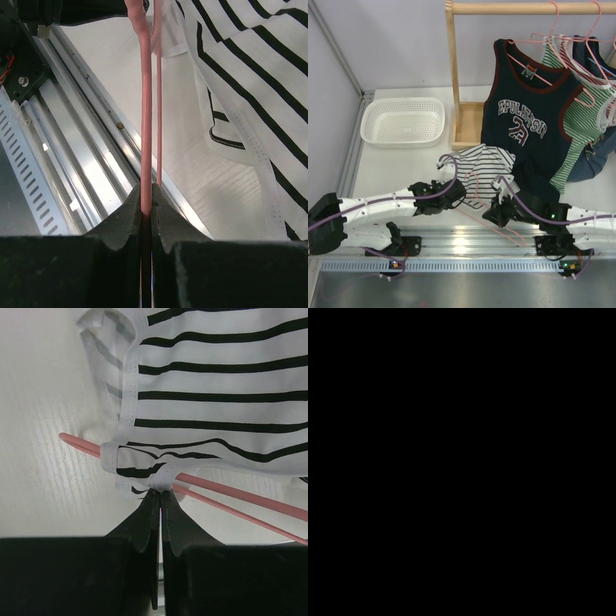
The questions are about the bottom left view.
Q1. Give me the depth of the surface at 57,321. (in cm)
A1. 17.8

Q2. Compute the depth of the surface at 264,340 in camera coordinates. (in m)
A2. 0.167

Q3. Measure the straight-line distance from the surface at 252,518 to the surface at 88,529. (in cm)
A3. 13.7

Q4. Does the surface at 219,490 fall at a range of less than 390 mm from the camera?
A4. Yes

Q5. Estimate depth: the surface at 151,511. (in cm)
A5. 10.5

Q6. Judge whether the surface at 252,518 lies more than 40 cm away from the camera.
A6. No

